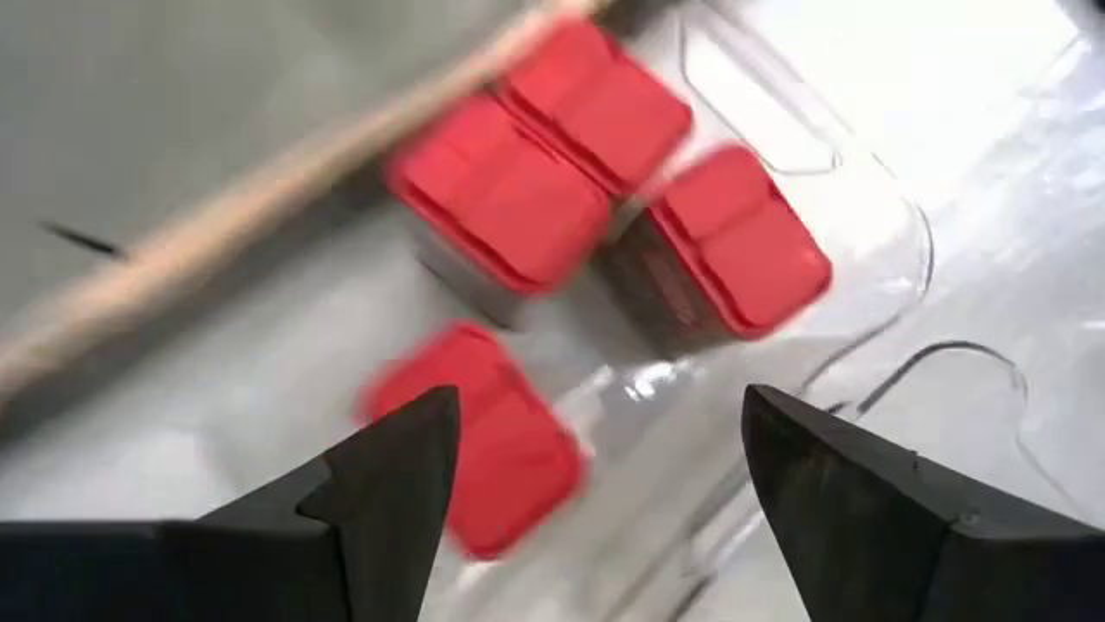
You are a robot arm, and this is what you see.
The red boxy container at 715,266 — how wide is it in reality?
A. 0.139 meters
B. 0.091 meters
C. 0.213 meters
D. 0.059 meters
D

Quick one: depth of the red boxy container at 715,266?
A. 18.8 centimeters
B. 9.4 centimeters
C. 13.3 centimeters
A

